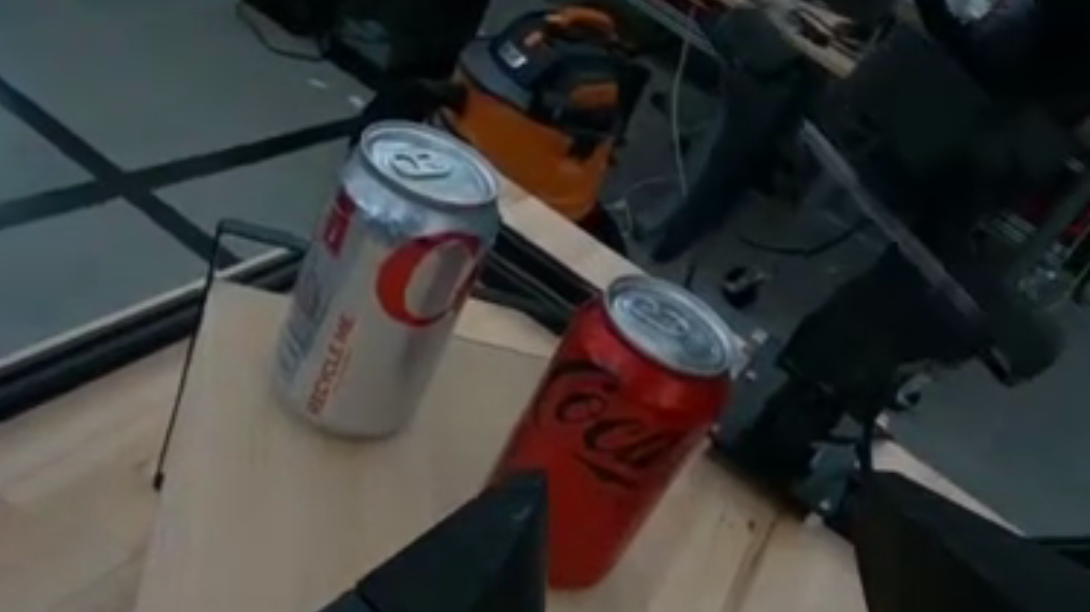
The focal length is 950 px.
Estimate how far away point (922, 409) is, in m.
2.915
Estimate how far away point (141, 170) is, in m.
2.093
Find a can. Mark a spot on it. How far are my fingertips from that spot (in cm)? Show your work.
Where the fingertips would meet: pixel (711, 520), depth ≈ 11.0 cm
Can: pixel (400, 243), depth ≈ 34.0 cm
Forward = object depth − fingertip depth = 34.0 − 11.0 = 23.0 cm
Right of the fingertips ≈ -9.1 cm
Down from the fingertips ≈ -5.9 cm
Distance = √(forward² + right² + down²) = √(23.0² + (-9.1)² + (-5.9)²) = 25.4 cm
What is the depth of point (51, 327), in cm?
165.0
